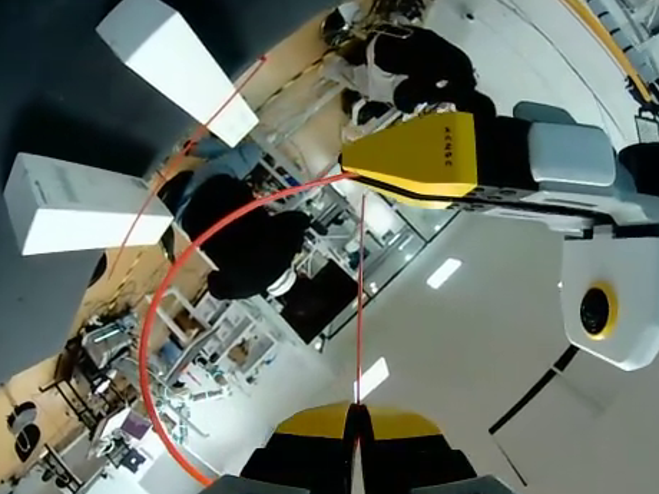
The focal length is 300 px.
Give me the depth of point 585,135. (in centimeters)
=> 6.7 centimeters.
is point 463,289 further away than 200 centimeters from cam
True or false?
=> True.
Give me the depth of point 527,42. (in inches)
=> 63.2 inches.
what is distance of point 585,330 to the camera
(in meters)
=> 0.104 meters.
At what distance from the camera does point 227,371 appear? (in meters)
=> 4.594 meters.
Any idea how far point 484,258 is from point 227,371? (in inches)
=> 175.3 inches.
